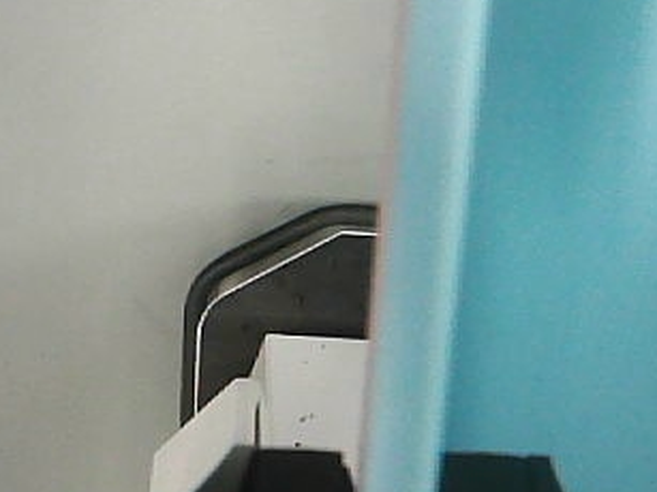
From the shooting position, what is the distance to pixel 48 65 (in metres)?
0.998

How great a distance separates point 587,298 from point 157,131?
0.862 m

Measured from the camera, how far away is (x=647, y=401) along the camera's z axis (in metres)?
0.174

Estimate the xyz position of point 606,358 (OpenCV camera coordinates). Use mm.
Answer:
(46, 19, 174)

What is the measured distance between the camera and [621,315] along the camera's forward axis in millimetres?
173

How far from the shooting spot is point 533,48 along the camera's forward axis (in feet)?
0.564

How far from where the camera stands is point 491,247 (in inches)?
7.02

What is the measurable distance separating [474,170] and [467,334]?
28 millimetres

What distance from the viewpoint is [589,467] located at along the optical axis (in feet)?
0.578

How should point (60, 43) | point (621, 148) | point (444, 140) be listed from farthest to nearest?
point (60, 43)
point (621, 148)
point (444, 140)

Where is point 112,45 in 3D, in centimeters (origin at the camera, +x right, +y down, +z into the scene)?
(-19.6, -18.2, 99.2)

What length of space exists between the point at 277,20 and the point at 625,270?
0.862 meters

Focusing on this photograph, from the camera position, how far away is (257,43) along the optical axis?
1.001 metres

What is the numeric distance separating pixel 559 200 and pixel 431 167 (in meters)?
0.083

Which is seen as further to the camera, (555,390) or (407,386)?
(555,390)

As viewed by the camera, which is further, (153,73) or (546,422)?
(153,73)

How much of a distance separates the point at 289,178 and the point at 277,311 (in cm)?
13.6

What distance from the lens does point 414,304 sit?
0.097 m

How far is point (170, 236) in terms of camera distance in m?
1.026

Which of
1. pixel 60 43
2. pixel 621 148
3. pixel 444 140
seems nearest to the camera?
pixel 444 140

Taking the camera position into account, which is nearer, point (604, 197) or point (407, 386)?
point (407, 386)

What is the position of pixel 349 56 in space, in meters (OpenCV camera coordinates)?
(0.022, -0.193, 1.100)

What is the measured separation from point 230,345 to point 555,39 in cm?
78.5
